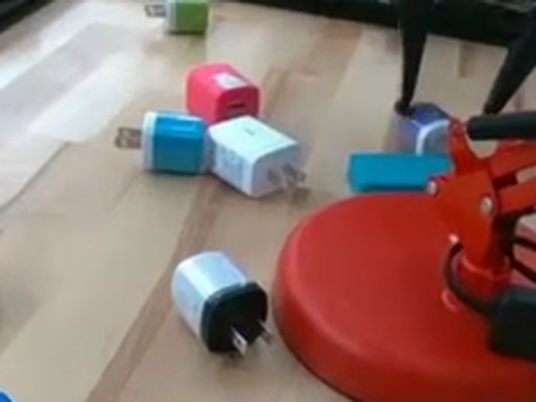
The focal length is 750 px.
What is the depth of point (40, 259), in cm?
36.5
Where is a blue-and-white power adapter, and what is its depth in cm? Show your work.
Pixel: (169, 137)
Opposite edges: (159, 172), (164, 114)
Size in the image = sqrt((164 - 159)^2 + (172 - 114)^2) = 58 px
Real size: about 3.3 cm
Depth = focal length * real size / size in the image = 750 * 3.3 / 58 = 42.7 cm
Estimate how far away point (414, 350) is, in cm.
29.5
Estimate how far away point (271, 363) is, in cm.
32.2
